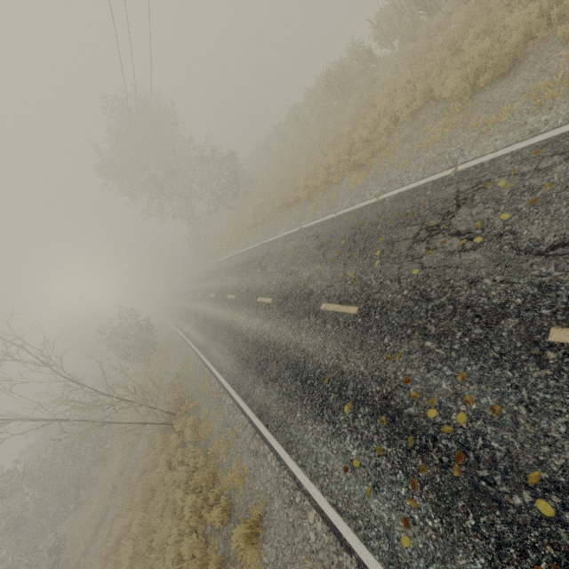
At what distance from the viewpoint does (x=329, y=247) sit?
9.30 m

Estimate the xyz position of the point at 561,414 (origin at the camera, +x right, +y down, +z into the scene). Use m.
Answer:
(2.95, 1.39, 3.03)

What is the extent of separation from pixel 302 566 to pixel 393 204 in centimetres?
798

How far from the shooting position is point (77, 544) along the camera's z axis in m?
18.8

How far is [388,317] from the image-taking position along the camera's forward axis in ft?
18.6

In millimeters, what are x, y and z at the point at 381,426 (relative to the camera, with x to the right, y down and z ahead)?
(1615, 2352, 4719)

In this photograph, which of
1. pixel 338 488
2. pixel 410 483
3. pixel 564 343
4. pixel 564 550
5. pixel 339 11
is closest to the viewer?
pixel 564 550

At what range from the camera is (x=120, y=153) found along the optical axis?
88.1 ft

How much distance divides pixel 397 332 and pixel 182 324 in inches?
909

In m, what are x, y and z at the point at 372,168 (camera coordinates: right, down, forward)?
(3.11, -4.08, 10.01)

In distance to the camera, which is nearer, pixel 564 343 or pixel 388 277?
pixel 564 343

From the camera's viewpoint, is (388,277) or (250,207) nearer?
(388,277)

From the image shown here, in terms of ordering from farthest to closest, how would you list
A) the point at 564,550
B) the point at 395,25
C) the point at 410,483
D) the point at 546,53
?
the point at 395,25, the point at 546,53, the point at 410,483, the point at 564,550

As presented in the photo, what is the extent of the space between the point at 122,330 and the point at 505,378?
2909cm

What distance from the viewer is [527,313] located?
3732 mm

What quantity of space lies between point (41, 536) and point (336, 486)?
90.0ft

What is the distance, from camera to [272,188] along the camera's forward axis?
20.8 meters

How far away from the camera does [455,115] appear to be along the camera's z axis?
7508 mm

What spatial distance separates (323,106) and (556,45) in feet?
48.7

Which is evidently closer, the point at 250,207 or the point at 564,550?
the point at 564,550

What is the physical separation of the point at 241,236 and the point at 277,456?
1853cm

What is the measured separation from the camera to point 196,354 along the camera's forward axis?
56.0 ft

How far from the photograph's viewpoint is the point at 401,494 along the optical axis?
13.1 feet
